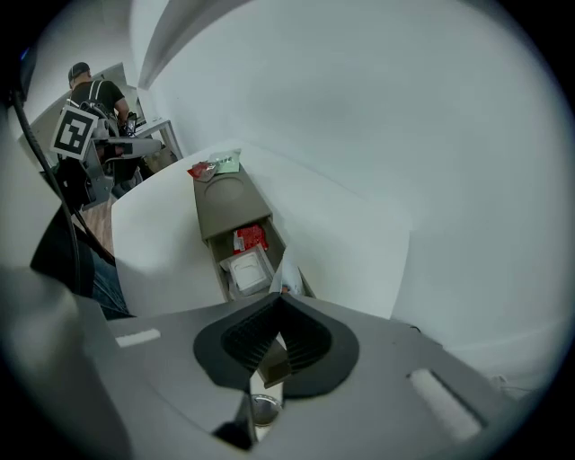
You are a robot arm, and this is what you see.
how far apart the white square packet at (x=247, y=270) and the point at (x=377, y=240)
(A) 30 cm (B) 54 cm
(A) 30 cm

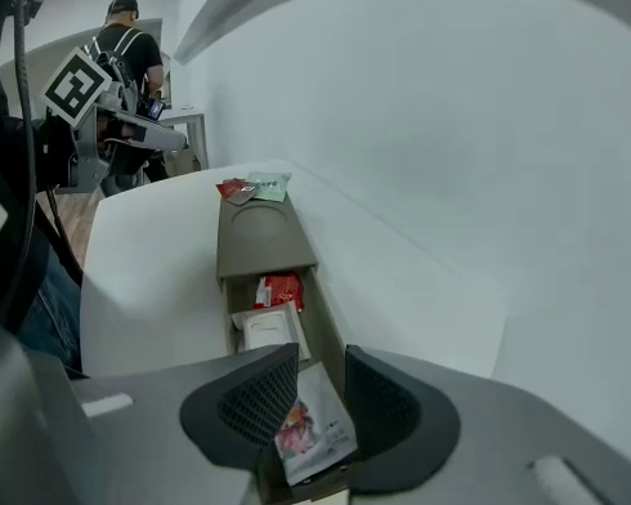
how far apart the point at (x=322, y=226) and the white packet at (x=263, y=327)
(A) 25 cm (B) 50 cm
(A) 25 cm

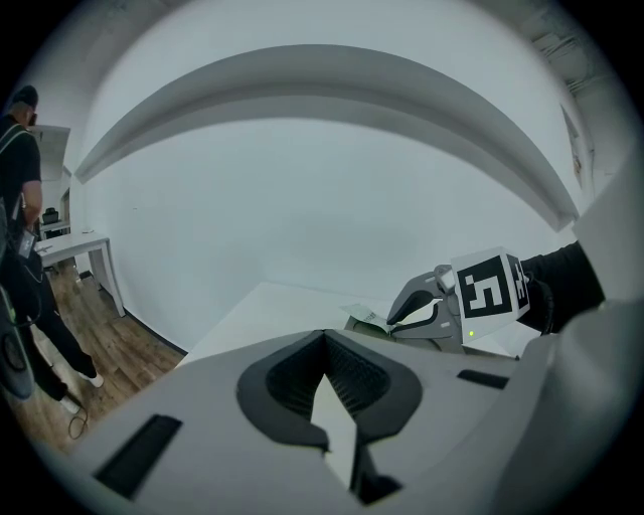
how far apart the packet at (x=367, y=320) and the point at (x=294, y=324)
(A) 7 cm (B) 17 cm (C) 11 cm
(B) 17 cm

